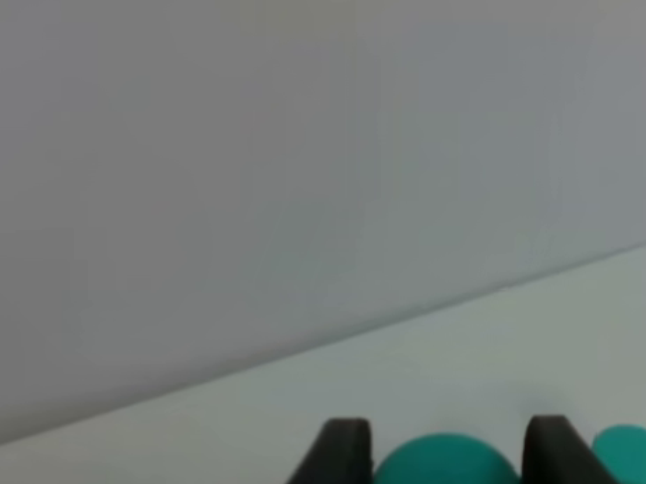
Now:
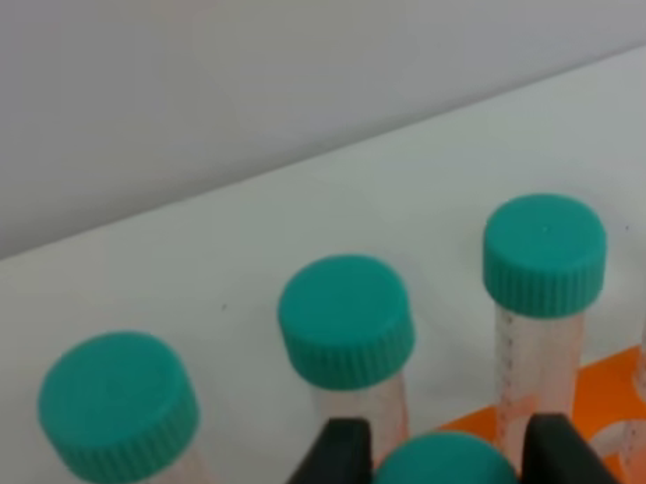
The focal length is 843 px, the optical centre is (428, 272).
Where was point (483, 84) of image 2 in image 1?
[465, 290]
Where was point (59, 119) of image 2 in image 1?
[110, 323]
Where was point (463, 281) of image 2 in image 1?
hidden
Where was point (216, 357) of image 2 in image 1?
out of view
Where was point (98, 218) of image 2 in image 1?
[130, 400]
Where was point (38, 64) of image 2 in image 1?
[100, 283]
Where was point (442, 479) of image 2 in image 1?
moved
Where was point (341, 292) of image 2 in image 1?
out of view
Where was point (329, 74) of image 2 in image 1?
[337, 285]
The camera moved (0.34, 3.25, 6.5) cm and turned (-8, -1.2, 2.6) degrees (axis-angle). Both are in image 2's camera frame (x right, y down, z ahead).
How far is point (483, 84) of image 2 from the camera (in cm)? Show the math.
In image 1: (465, 290)
Lens distortion: small
With the camera's turn undone = (465, 290) rotated by (8, 1.2, -2.6) degrees = (481, 170)
Parallax in y = 170 − 84 = 86 px
Pixels from centre = 170 − 272 = -102 px
Depth = (focal length × move down − pixels from centre × move ahead) / parallax = (843 × 3.25 − (-102) × 6.5) / 86 = (2739.75 − (-663)) / 86 = 3402.75 / 86 = 39.6 cm
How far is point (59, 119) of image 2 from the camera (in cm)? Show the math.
In image 1: (110, 323)
Lens distortion: small
With the camera's turn undone = (110, 323) rotated by (8, 1.2, -2.6) degrees = (130, 219)
Parallax in y = 219 − 119 = 100 px
Pixels from centre = 219 − 272 = -53 px
Depth = (focal length × move down − pixels from centre × move ahead) / parallax = (843 × 3.25 − (-53) × 6.5) / 100 = (2739.75 − (-344.5)) / 100 = 3084.25 / 100 = 30.8 cm
